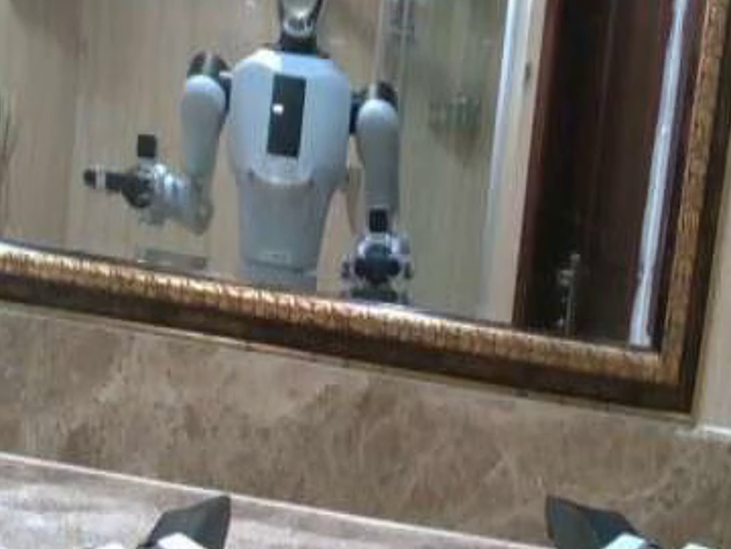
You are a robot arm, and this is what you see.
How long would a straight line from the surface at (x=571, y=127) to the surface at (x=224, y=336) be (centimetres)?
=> Best guess: 126.2 centimetres.
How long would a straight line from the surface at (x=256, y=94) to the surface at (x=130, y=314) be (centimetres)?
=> Best guess: 83.3 centimetres.
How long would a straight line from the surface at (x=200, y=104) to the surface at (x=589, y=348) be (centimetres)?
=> Best guess: 106.1 centimetres.
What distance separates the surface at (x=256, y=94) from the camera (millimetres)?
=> Depth: 1479 millimetres.
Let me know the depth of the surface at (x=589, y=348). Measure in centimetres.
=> Looks like 68.6 centimetres.
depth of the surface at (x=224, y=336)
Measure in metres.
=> Maybe 0.721 metres.
